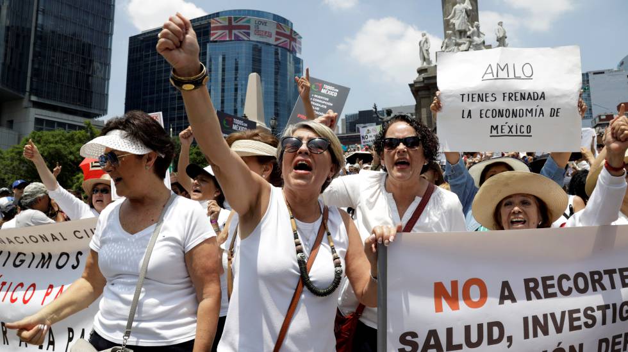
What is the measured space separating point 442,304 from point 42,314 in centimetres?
192

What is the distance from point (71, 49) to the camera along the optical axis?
78.5m

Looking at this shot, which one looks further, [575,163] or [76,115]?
[76,115]

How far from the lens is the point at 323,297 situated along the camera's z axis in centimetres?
192

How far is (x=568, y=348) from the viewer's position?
7.70ft

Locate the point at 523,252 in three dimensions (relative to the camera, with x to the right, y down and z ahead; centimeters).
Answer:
(109, 40, 240)

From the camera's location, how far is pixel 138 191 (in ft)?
7.58

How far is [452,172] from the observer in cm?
382

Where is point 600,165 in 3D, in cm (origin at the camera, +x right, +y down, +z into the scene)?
(183, -7, 294)

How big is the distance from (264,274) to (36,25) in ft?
289

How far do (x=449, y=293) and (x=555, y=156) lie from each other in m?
2.07

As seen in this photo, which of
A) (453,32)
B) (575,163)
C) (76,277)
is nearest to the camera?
(76,277)

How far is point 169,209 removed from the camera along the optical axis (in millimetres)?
2289

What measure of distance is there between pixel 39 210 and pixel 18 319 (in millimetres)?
1815

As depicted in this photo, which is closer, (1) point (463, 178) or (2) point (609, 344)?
(2) point (609, 344)

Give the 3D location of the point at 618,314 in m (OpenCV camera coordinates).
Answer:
(1.65, 0.75, 2.52)

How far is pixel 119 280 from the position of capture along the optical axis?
218cm

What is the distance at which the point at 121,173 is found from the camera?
2283mm

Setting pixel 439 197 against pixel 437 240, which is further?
pixel 439 197

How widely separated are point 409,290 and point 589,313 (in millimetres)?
1058

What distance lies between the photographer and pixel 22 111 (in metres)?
71.2

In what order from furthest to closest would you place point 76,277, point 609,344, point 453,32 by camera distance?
point 453,32 → point 76,277 → point 609,344

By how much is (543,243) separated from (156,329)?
198 centimetres
